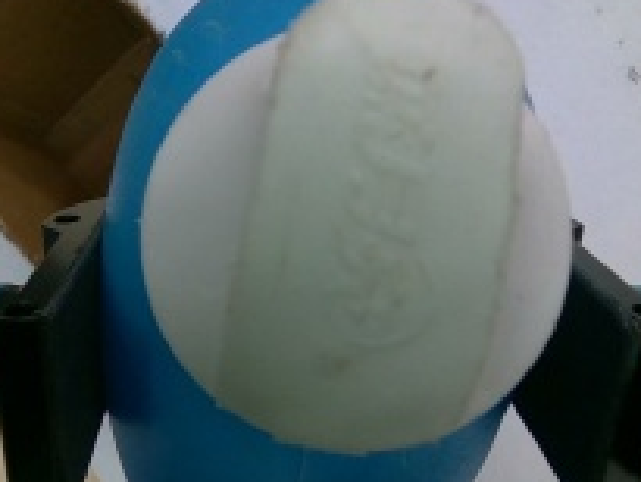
Input: Which is closer: the surface at (423,70), the surface at (54,101)? Answer in a sentence.
Output: The surface at (423,70) is in front.
Input: Which is closer: the surface at (89,129), the surface at (154,101)? Answer in a sentence.
Output: The surface at (154,101) is in front.
Input: The surface at (182,339) is how far from the camera? I need it in millimetres. Answer in a sentence.
Output: I'd say 69 millimeters.
Input: How much distance separates the camera from the surface at (479,336)? I need it in millimetres. Tell me briefly.
Output: Around 69 millimeters.
Input: What's the straight distance from the surface at (479,336) over to the surface at (423,70)? I need it in millimetres. Tell me briefly.
Output: Around 26 millimeters.
Input: How much distance separates the camera from the surface at (236,424)? I need it in millimetres. Tell me briefly.
Output: Somewhere near 82 millimeters.
